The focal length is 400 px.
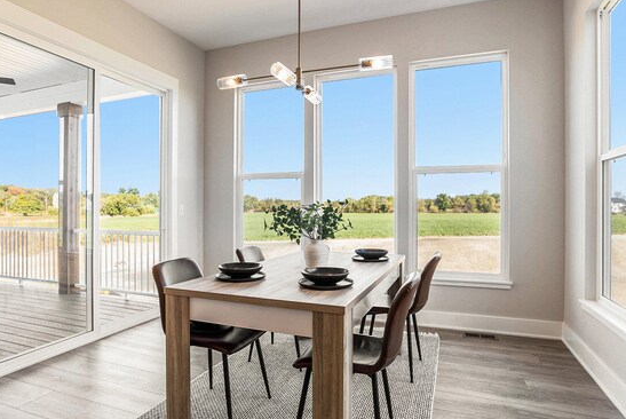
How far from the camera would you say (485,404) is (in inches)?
89.4

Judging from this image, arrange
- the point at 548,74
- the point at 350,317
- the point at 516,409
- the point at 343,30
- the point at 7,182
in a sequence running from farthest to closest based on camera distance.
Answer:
the point at 343,30 → the point at 548,74 → the point at 7,182 → the point at 516,409 → the point at 350,317

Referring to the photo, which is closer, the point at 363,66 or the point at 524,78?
the point at 363,66

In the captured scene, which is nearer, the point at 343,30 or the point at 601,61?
the point at 601,61

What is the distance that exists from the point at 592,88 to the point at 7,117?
4.10 m

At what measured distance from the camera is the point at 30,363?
277 centimetres

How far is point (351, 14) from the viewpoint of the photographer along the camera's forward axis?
12.4ft

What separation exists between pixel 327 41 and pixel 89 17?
2.17 m

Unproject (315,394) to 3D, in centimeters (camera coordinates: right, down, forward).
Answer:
(1, 72, 155)

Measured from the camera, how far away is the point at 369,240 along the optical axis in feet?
13.2

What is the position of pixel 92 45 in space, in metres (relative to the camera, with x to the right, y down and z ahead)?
(-1.80, -1.34, 3.17)

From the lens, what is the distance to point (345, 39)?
4015 millimetres

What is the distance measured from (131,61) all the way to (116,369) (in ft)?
8.53

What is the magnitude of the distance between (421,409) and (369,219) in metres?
2.08

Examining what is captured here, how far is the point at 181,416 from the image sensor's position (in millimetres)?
1823

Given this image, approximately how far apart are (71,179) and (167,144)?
3.62 ft

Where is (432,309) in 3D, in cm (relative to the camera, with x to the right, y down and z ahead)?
(112, 94, 375)

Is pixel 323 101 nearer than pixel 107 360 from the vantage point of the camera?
No

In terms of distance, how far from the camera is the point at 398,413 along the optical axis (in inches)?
84.7

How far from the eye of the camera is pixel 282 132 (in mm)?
4393

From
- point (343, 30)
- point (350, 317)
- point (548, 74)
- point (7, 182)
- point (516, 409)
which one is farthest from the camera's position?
point (343, 30)

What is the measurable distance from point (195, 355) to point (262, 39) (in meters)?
3.30

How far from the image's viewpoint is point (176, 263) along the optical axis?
2.35 metres
